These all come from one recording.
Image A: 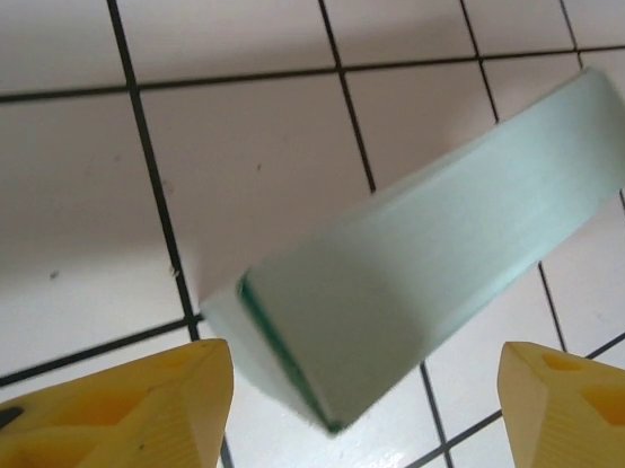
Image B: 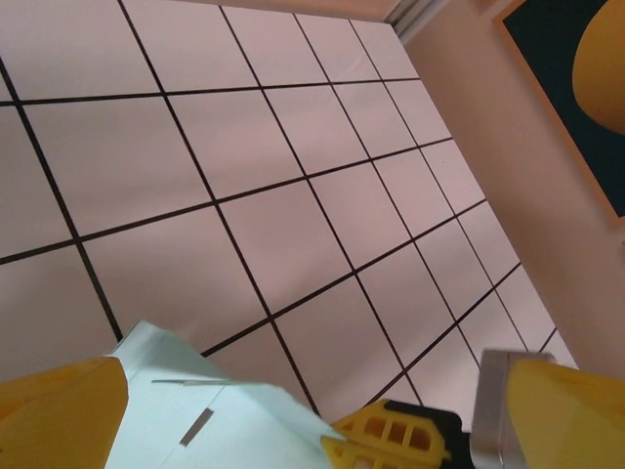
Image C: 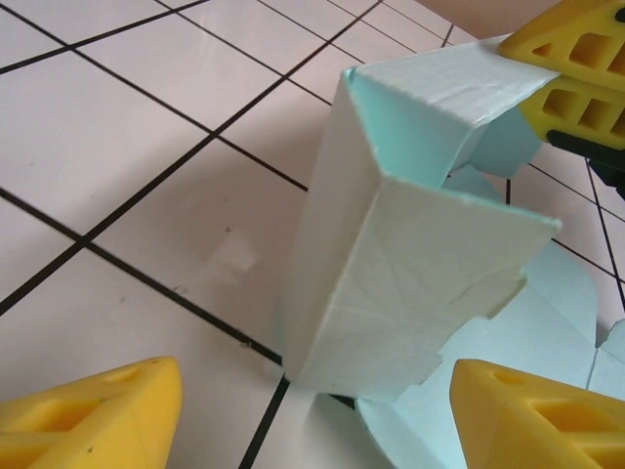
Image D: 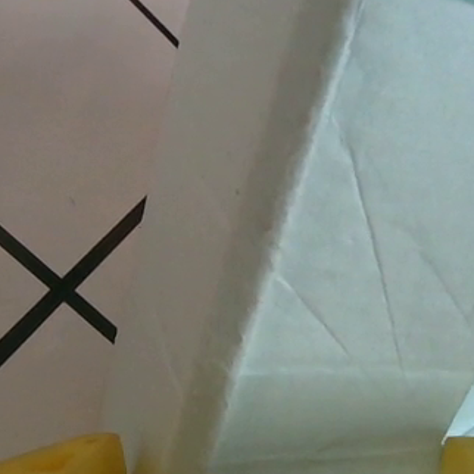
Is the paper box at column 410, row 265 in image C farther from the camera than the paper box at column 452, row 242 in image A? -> no
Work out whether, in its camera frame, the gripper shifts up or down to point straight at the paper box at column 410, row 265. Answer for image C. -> up
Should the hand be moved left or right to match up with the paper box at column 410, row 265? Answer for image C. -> right
